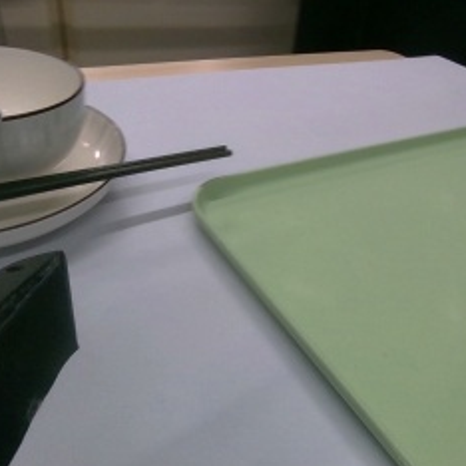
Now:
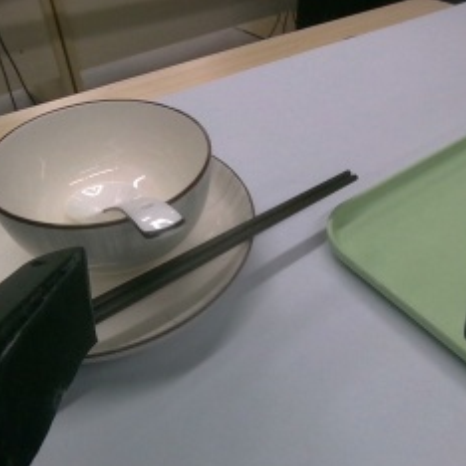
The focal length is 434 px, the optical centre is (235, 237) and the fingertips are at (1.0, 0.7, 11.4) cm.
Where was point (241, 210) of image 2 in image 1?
[112, 159]
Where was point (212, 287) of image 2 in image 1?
[53, 210]
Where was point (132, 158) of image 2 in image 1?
[6, 92]
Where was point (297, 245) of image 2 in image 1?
[166, 208]
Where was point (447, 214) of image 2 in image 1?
[319, 207]
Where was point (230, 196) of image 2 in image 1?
[104, 143]
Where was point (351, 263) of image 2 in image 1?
[208, 229]
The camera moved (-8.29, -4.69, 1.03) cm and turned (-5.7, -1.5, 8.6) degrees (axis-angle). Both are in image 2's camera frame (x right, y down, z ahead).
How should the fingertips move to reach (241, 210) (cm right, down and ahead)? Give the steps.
In image 1: (112, 159)
Lens distortion: small
Without the rotation = (112, 159) rotated by (5.7, 1.5, -8.6) degrees = (108, 133)
Disparity in x = 108 - 241 = -133 px
Pixels from centre = 108 - 235 = -127 px
Depth = (focal length * move right - pixels from centre * move ahead) / disparity = (434 * (-8.29) - (-127) * 1.03) / (-133) = (-3597.86 - (-130.81)) / (-133) = -3467.05 / (-133) = 26.1 cm
Right of the camera = (x - centre x) * depth / focal length = (241 - 235) * 26.1 / 434 = 0.4 cm
Down from the camera = (y - centre y) * depth / focal length = (210 - 237) * 26.1 / 434 = -1.6 cm
Offset = (right, down, depth) - fingertips = (0.4, -1.6, 26.1) - (1.0, 0.7, 11.4) = (-0.6, -2.3, 14.7) cm
Would closing now pinch that exact spot? no
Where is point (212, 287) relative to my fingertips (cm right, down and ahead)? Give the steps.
In image 1: (53, 210)
Lens distortion: small
Without the rotation = (53, 210) rotated by (5.7, 1.5, -8.6) degrees = (60, 194)
Disparity in x = 60 - 212 = -152 px
Pixels from centre = 60 - 235 = -175 px
Depth = (focal length * move right - pixels from centre * move ahead) / disparity = (434 * (-8.29) - (-175) * 1.03) / (-152) = (-3597.86 - (-180.25)) / (-152) = -3417.61 / (-152) = 22.5 cm
Right of the camera = (x - centre x) * depth / focal length = (212 - 235) * 22.5 / 434 = -1.2 cm
Down from the camera = (y - centre y) * depth / focal length = (287 - 237) * 22.5 / 434 = 2.6 cm
Offset = (right, down, depth) - fingertips = (-1.2, 2.6, 22.5) - (1.0, 0.7, 11.4) = (-2.2, 1.9, 11.1) cm
Would closing now pinch that exact spot? no
